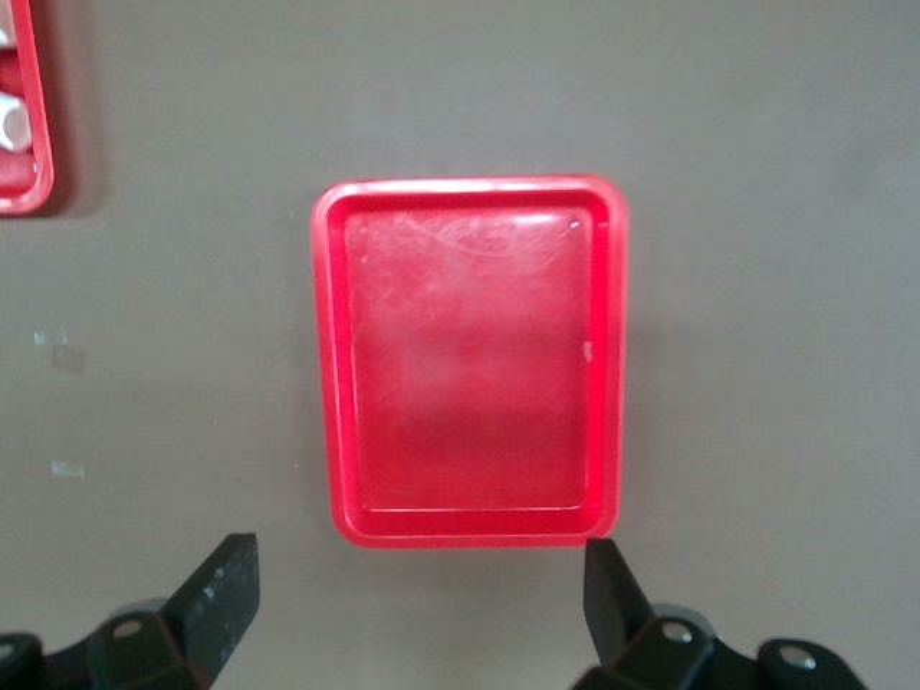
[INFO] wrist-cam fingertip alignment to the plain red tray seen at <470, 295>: 2 cm to the right; 7 cm up
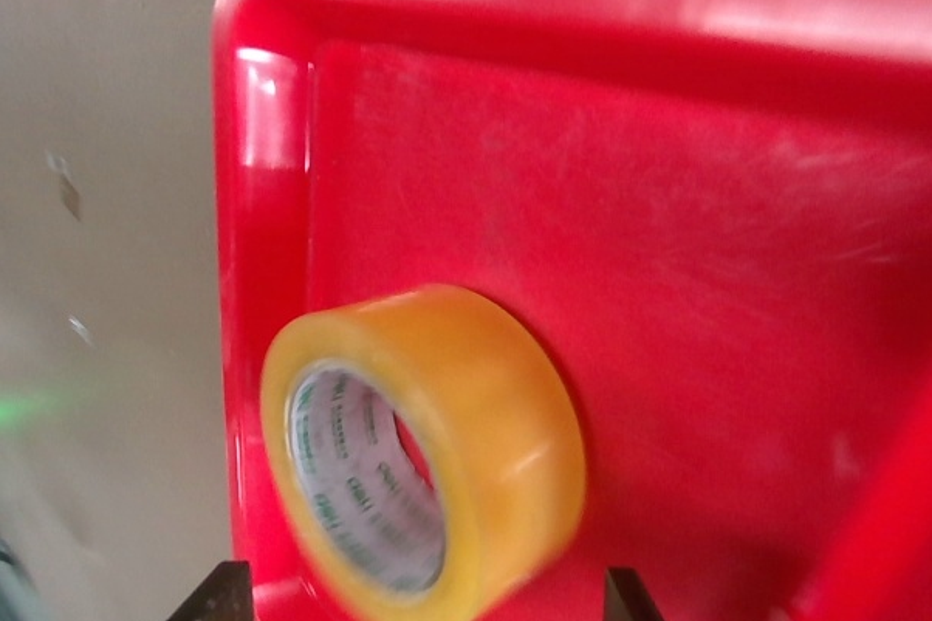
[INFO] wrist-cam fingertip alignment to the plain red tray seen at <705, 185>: 7 cm to the right; 11 cm up
